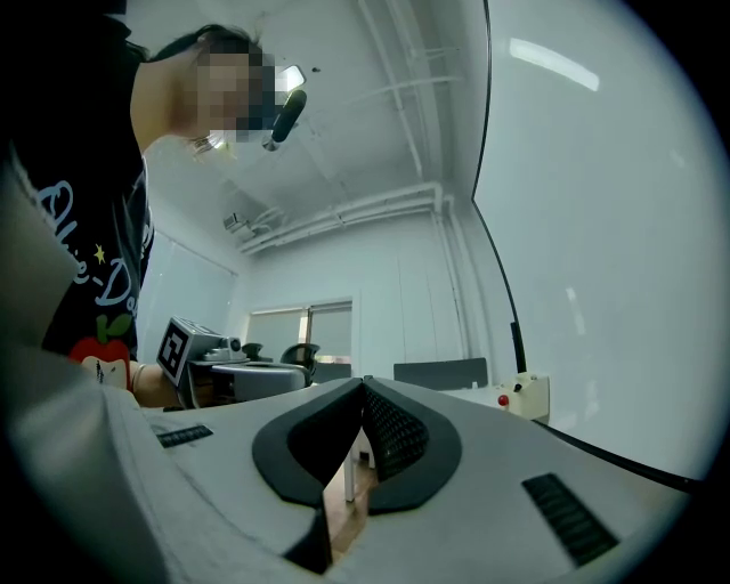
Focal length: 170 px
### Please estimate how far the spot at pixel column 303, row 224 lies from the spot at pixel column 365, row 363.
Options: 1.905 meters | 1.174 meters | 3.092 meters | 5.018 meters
1.905 meters

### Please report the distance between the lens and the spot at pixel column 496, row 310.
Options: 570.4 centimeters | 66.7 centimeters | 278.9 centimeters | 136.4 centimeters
136.4 centimeters

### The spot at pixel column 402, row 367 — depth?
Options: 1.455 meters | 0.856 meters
1.455 meters

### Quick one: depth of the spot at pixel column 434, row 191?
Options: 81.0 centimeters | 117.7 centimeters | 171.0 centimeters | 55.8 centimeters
171.0 centimeters

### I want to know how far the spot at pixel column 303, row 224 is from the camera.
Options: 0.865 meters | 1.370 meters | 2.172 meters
2.172 meters

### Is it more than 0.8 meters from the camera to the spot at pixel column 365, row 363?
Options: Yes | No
Yes

